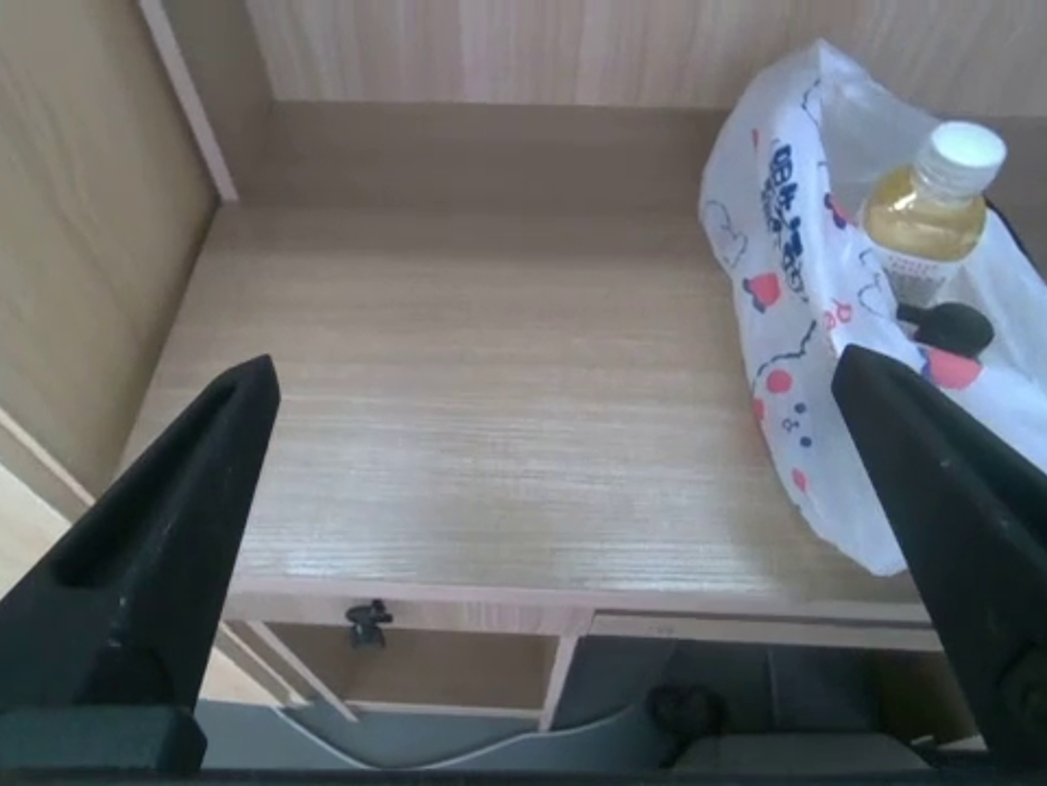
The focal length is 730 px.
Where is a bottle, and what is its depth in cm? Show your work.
Location: (925, 206)
Edges: (891, 173), (979, 242)
Apparent size = √((979 - 891)² + (242 - 173)²) = 112 px
Real size ≈ 5.8 cm
Distance = focal length · real size / apparent size = 730 · 5.8 / 112 = 37.8 cm
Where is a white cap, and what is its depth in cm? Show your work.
Location: (958, 160)
Edges: (928, 142), (995, 175)
Apparent size = √((995 - 928)² + (175 - 142)²) = 75 px
Real size ≈ 3.6 cm
Distance = focal length · real size / apparent size = 730 · 3.6 / 75 = 35.0 cm
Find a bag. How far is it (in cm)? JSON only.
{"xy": [819, 132], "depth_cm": 43.6}
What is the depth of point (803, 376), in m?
0.43
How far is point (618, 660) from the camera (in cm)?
103.9
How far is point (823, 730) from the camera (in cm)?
98.8
